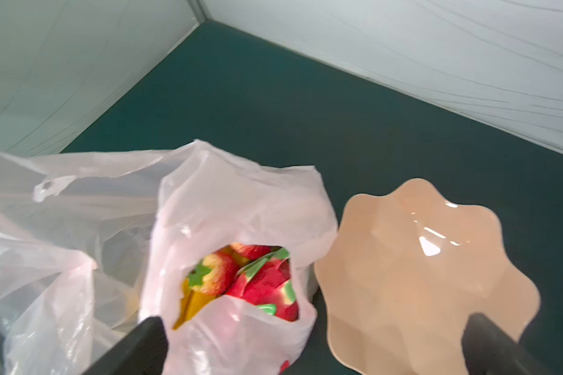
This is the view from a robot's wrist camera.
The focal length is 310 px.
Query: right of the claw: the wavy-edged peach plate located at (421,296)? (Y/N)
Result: Y.
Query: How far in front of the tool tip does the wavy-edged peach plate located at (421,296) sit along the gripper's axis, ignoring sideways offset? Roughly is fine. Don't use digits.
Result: Twenty-four centimetres.
